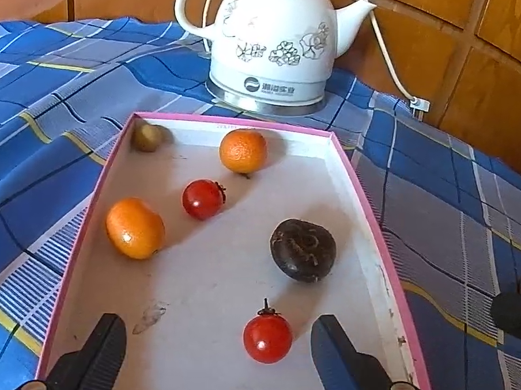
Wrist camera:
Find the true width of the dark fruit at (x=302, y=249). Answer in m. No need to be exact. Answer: about 0.04 metres
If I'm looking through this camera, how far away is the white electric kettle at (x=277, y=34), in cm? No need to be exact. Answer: about 33 centimetres
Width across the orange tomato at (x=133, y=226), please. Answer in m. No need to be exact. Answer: about 0.04 metres
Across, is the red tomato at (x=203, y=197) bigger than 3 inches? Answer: no
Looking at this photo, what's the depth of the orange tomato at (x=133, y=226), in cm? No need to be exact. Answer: about 20 centimetres
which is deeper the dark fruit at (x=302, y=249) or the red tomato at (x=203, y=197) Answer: the red tomato
